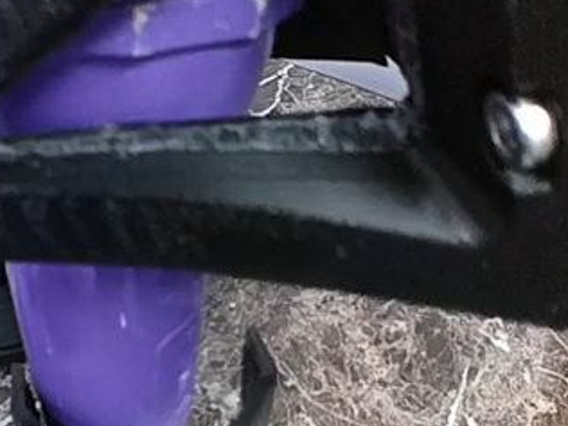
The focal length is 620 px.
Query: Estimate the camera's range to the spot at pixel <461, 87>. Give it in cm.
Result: 5.1 cm
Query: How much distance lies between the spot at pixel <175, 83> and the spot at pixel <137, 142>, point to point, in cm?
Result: 1.0 cm
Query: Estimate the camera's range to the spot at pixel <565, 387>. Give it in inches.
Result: 16.0 in
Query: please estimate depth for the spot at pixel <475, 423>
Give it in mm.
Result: 373 mm
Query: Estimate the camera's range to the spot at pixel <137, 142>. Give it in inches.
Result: 2.3 in
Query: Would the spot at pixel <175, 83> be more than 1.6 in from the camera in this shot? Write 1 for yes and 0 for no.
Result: 1
